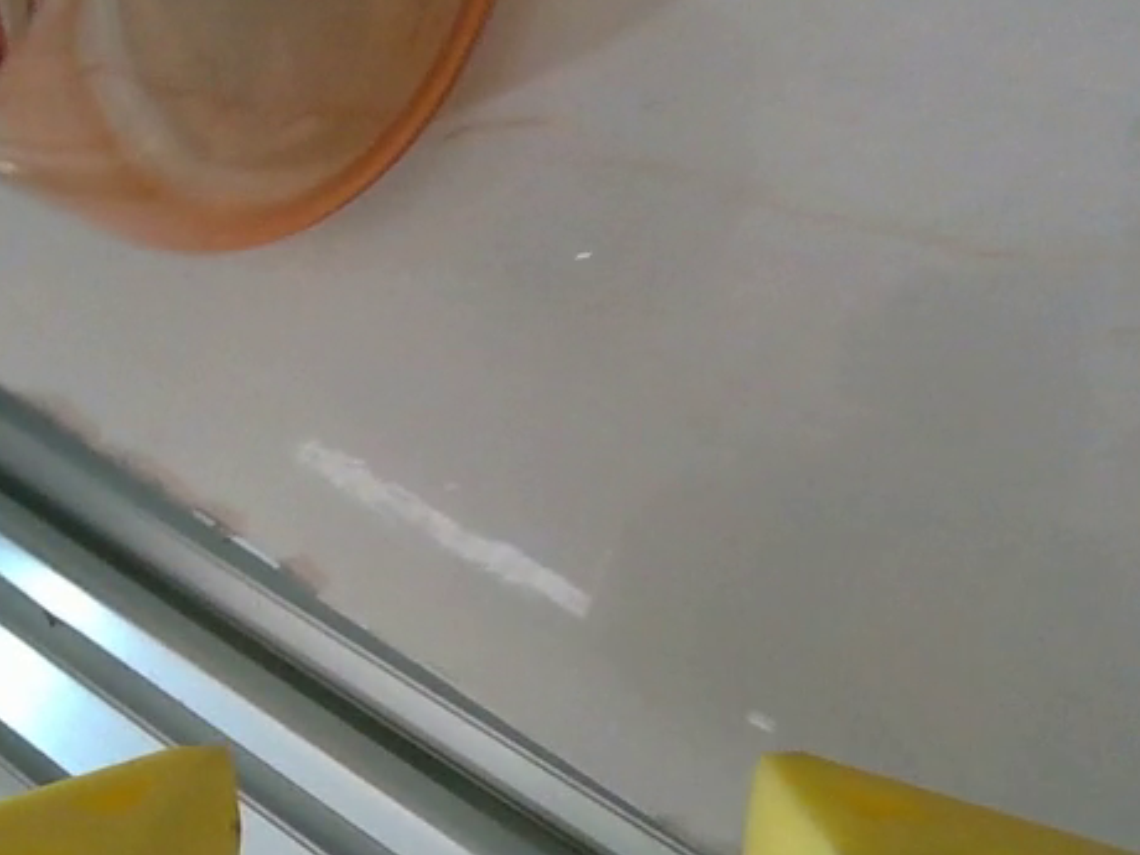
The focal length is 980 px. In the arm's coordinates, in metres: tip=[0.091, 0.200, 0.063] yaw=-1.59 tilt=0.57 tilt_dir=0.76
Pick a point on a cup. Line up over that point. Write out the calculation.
Cup: pixel (236, 28)
Going straight down, the gripper lands at: (641, 655)
Offset right in the picture ≈ -0.071 m
Offset up in the picture ≈ 0.099 m
Picture right, in the arm's axes = (cos(yaw), sin(yaw)) = (cos(-1.59), sin(-1.59)) = (-0.019, -1.000)
Picture up, in the arm's axes = (-sin(yaw), cos(yaw)) = (1.000, -0.019)
Move = offset right × picture right + offset up × picture up = -0.071 × (-0.019, -1.000) + 0.099 × (1.000, -0.019) = (0.100, 0.069) m
New position = tip + move = (0.091, 0.200) + (0.100, 0.069) = (0.191, 0.269) m
Length of the move = √(0.100² + 0.069²) = 0.121 m
Lined up before the move (within 0.02 m)? 0.121 ≥ 0.02, so no
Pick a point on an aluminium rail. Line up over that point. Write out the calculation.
Aluminium rail: pixel (63, 598)
Going straight down, the gripper lands at: (641, 655)
Offset right in the picture ≈ -0.116 m
Offset up in the picture ≈ -0.003 m
Picture right, in the arm's axes = (cos(yaw), sin(yaw)) = (cos(-1.59), sin(-1.59)) = (-0.019, -1.000)
Picture up, in the arm's axes = (-sin(yaw), cos(yaw)) = (1.000, -0.019)
Move = offset right × picture right + offset up × picture up = -0.116 × (-0.019, -1.000) + (-0.003) × (1.000, -0.019) = (-0.001, 0.116) m
New position = tip + move = (0.091, 0.200) + (-0.001, 0.116) = (0.090, 0.316) m
Length of the move = √((-0.001)² + 0.116²) = 0.116 m
Lined up before the move (within 0.02 m)? 0.116 ≥ 0.02, so no
